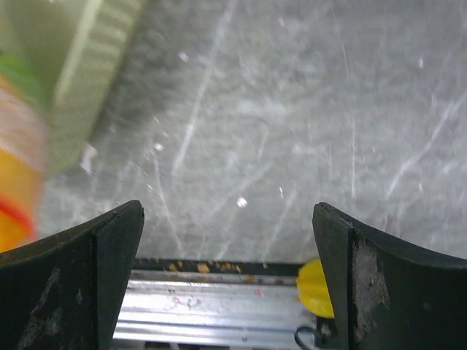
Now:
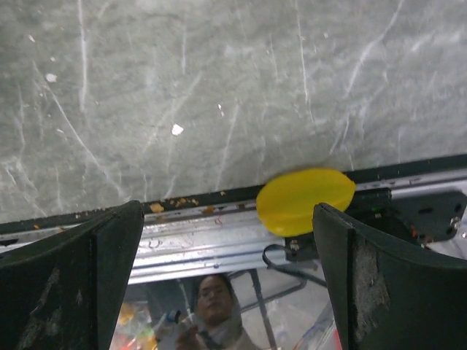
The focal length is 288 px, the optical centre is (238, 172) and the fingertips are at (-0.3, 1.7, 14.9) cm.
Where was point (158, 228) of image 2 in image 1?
[200, 288]
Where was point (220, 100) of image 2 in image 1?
[282, 185]
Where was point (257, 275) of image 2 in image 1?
out of view
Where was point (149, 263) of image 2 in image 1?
[182, 322]
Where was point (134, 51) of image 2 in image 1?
[225, 138]
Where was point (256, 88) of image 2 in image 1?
[313, 180]
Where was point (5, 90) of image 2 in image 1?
[122, 151]
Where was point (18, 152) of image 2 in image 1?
[111, 198]
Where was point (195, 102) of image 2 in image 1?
[262, 183]
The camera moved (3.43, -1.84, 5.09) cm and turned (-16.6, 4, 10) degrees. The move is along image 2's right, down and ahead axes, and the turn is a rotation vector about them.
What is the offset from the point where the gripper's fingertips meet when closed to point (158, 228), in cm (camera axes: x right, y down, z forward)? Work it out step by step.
In image 1: (200, 288)
Lens distortion: small
With the camera's turn undone = (200, 288) rotated by (16.6, -4, -10) degrees = (195, 206)
Shift in x = 195 - 158 = 37 px
Pixels from centre = 195 - 238 = -43 px
Depth = (focal length * move right - pixels from centre * move ahead) / shift = (288 * 3.43 - (-43) * 5.09) / 37 = (987.84 - (-218.87)) / 37 = 1206.71 / 37 = 32.6 cm
Right of the camera = (x - centre x) * depth / focal length = (158 - 238) * 32.6 / 288 = -9.1 cm
Down from the camera = (y - centre y) * depth / focal length = (228 - 172) * 32.6 / 288 = 6.3 cm
Offset = (right, down, depth) - fingertips = (-9.1, 6.3, 32.6) - (-0.3, 1.7, 14.9) = (-8.8, 4.6, 17.7) cm
If I closed now, would that point be between the fingertips? no
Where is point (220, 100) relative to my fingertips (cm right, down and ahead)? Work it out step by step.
In image 1: (282, 185)
Lens distortion: small
With the camera's turn undone = (282, 185) rotated by (16.6, -4, -10) degrees = (257, 94)
Shift in x = 257 - 220 = 37 px
Pixels from centre = 257 - 238 = 19 px
Depth = (focal length * move right - pixels from centre * move ahead) / shift = (288 * 3.43 - 19 * 5.09) / 37 = (987.84 - 96.71) / 37 = 891.13 / 37 = 24.1 cm
Right of the camera = (x - centre x) * depth / focal length = (220 - 238) * 24.1 / 288 = -1.5 cm
Down from the camera = (y - centre y) * depth / focal length = (100 - 172) * 24.1 / 288 = -6.0 cm
Offset = (right, down, depth) - fingertips = (-1.5, -6.0, 24.1) - (-0.3, 1.7, 14.9) = (-1.2, -7.7, 9.2) cm
If I closed now, would that point be between the fingertips? no
